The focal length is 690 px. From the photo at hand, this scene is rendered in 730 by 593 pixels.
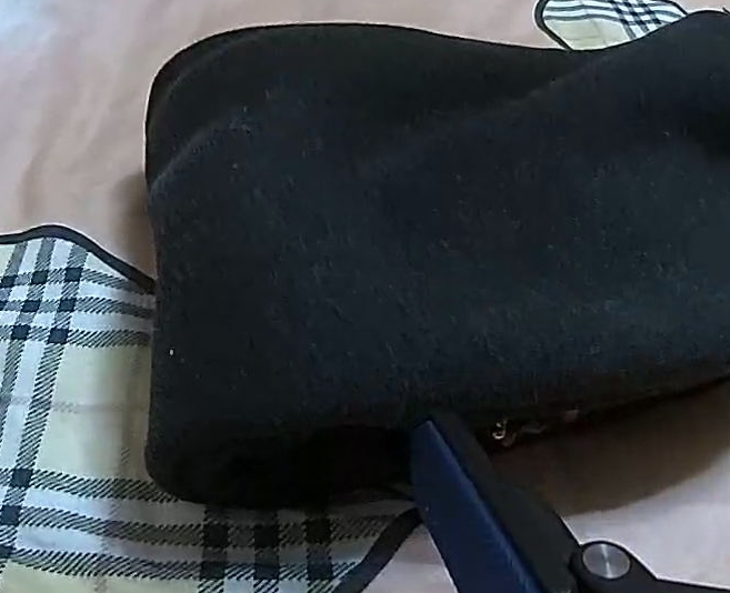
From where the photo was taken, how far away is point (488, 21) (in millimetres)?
351

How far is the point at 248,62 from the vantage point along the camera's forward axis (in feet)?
0.621

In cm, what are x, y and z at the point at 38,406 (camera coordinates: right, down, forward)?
(-9.0, 3.3, 17.5)

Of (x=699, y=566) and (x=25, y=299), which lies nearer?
(x=699, y=566)

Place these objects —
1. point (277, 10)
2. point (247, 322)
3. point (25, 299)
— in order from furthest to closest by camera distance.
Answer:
point (277, 10) → point (25, 299) → point (247, 322)

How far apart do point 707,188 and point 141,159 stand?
0.668 ft

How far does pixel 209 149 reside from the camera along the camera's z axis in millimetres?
167

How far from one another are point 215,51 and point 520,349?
13.1cm

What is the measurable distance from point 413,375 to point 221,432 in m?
0.038

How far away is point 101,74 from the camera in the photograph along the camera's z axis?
0.945 feet

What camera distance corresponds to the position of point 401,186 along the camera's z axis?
0.175 meters

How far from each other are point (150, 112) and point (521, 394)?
144mm

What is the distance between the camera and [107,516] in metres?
0.156

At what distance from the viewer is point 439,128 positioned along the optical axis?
18.6cm

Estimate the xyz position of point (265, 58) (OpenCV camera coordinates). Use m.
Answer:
(-0.027, -0.069, 0.189)

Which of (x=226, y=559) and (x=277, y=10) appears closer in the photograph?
(x=226, y=559)

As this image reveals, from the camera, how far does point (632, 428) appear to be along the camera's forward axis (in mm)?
190

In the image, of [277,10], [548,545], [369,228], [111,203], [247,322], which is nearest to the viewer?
[548,545]

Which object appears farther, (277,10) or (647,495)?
(277,10)

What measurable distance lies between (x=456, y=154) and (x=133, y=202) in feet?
0.399

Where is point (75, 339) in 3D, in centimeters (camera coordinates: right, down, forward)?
(-8.6, 1.4, 19.2)

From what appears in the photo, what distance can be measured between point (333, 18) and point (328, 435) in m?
0.265

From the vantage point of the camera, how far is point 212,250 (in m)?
0.146
